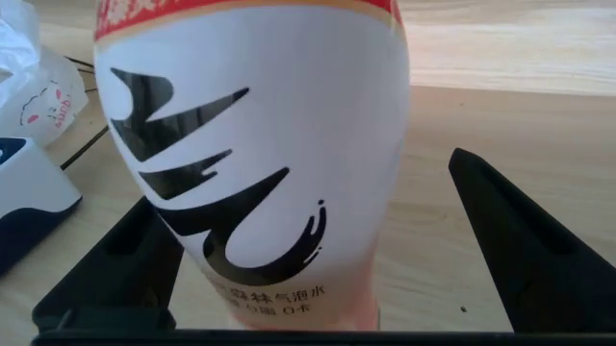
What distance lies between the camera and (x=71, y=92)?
15.27 inches

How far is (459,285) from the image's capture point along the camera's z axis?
178 mm

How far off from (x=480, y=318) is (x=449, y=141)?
0.546 feet

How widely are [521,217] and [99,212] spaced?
30.2cm

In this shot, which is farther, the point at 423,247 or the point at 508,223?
the point at 423,247

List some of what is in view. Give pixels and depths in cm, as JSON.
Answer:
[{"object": "bottle", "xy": [260, 143], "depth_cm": 5.2}]

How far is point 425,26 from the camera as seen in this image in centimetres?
33.0

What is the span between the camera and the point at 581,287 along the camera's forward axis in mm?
67

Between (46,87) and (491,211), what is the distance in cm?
42.9

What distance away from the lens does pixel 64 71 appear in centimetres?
37.8

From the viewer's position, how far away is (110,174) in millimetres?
316

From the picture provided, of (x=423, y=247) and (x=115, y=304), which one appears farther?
(x=423, y=247)

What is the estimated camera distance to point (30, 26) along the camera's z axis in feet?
1.17

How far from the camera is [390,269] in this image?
0.628 feet

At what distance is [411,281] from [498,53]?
265 mm

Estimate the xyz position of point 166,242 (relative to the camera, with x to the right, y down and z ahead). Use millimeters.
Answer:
(-38, 19, 84)

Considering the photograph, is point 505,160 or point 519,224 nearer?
point 519,224

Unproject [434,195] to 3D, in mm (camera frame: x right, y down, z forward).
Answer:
(93, 18, 236)
